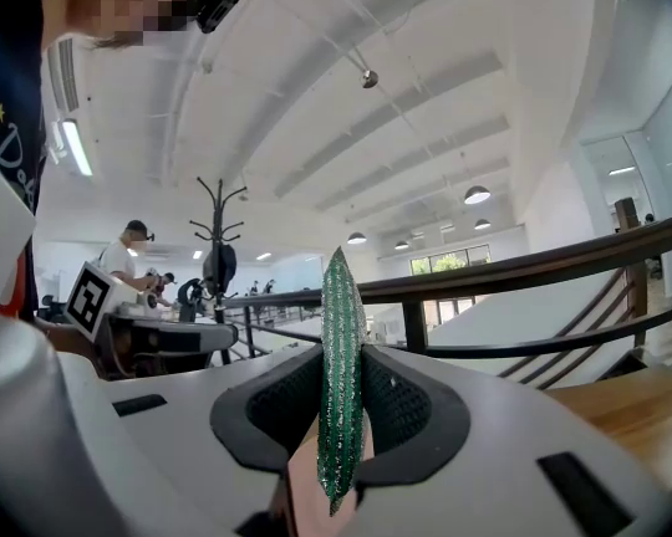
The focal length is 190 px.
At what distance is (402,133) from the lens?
3.14 meters

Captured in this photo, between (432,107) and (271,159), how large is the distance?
11.047 ft

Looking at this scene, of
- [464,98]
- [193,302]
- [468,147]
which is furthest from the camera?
[468,147]

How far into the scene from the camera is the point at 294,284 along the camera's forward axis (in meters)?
5.89

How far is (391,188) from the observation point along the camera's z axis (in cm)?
493.9

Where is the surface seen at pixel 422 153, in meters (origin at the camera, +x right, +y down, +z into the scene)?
(2.020, -2.676, 3.684)

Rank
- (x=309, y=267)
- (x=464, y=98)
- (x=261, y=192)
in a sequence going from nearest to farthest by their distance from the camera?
(x=464, y=98), (x=261, y=192), (x=309, y=267)

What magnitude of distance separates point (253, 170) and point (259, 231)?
6.089 feet

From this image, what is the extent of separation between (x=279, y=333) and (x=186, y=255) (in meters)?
4.86

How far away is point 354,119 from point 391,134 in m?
0.86

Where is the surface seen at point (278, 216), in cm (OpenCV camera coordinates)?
(-177.0, -156.1, 545.3)

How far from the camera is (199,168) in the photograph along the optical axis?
326.0 cm

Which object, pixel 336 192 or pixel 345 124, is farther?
pixel 336 192

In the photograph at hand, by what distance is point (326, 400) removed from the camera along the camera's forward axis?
0.09 m

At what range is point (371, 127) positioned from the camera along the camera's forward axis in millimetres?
2948

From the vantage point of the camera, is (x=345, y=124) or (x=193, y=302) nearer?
(x=193, y=302)

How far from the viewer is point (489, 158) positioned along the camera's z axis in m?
3.43

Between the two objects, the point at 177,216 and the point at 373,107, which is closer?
the point at 373,107

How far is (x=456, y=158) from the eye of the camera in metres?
3.61

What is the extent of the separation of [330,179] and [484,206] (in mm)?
4761

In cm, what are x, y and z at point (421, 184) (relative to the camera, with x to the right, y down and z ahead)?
(242.6, -237.5, 474.2)

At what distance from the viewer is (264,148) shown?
10.509 feet

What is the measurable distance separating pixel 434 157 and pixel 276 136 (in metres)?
3.47
